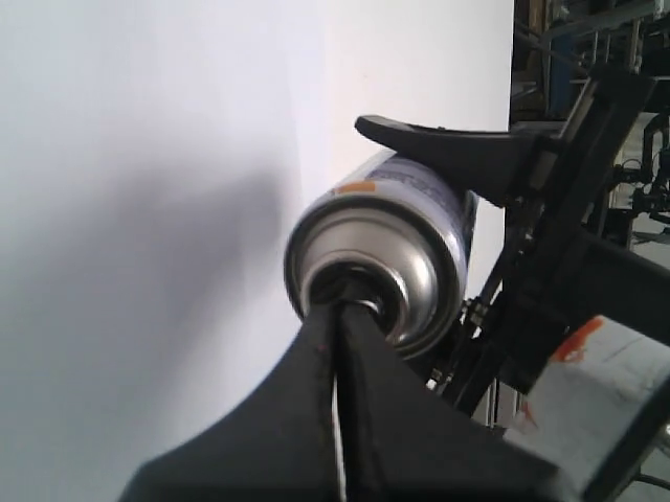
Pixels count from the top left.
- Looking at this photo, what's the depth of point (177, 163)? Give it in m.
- Roughly 0.218 m.
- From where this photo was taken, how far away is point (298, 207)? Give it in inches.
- Roughly 11.8 in.
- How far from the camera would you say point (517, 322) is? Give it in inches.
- Roughly 7.1 in.
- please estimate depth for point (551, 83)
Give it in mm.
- Roughly 2339 mm.
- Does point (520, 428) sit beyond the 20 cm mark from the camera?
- No.
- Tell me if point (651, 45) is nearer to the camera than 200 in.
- Yes.
